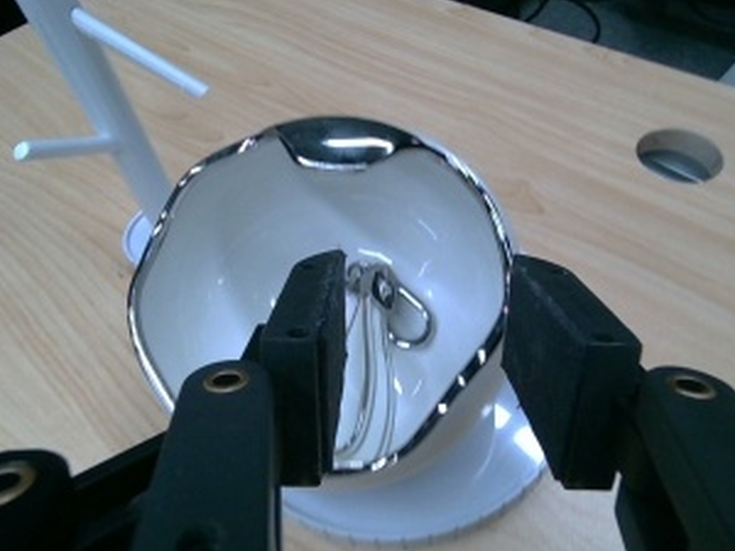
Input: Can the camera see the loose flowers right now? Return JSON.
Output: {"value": false}
Input: Does this frame include the white peg stand? Return JSON.
Output: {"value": true}
Input: the depth at pixel (184,331) in mm? Return JSON.
Output: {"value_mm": 201}
